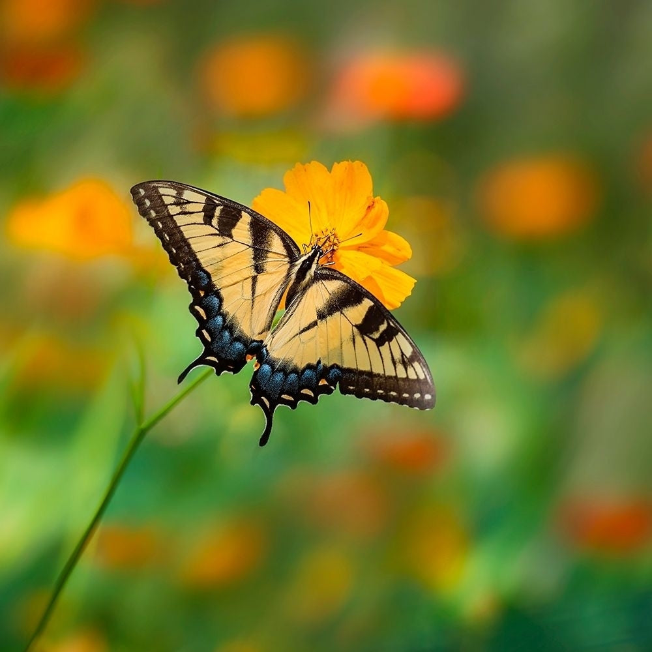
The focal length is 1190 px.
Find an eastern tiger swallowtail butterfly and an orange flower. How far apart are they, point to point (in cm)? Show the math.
Eastern tiger swallowtail butterfly: pixel (253, 296), depth ≈ 31.1 cm
Orange flower: pixel (342, 223), depth ≈ 32.4 cm
Difference across the image ≈ 3.1 cm
Depth difference = 32.4 - 31.1 = 1.3 cm
Straight-line distance = √(difference across the image² + depth difference²) = √(3.1² + 1.3²) = 3.4 cm
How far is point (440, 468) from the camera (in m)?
0.352
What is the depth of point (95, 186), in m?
0.339
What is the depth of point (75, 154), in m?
0.340
